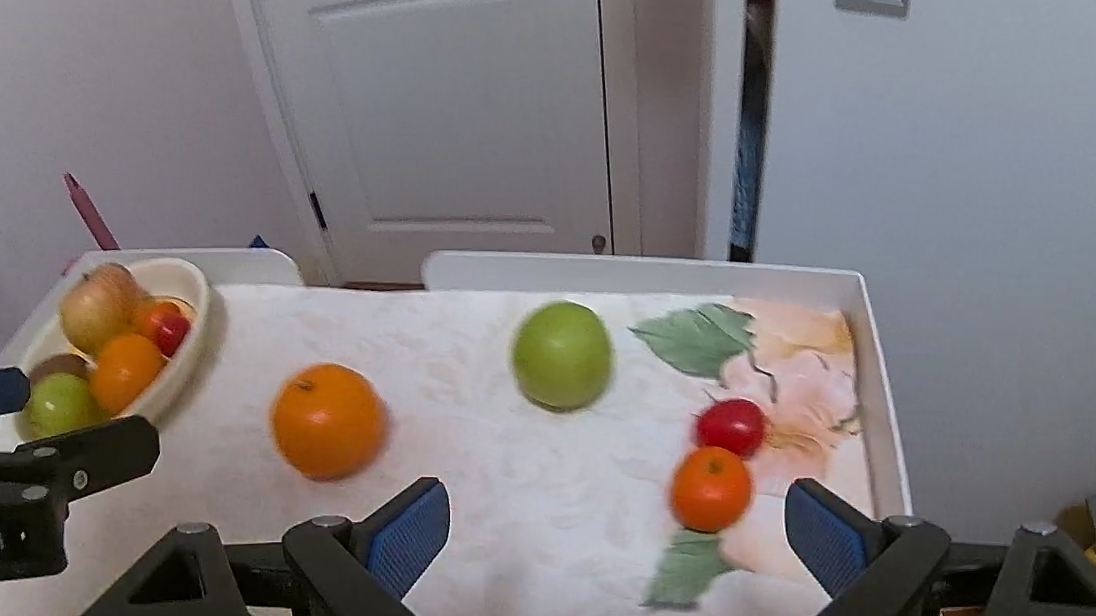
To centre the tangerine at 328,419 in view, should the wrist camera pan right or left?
Left
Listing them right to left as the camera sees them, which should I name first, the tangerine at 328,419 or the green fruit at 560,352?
The green fruit
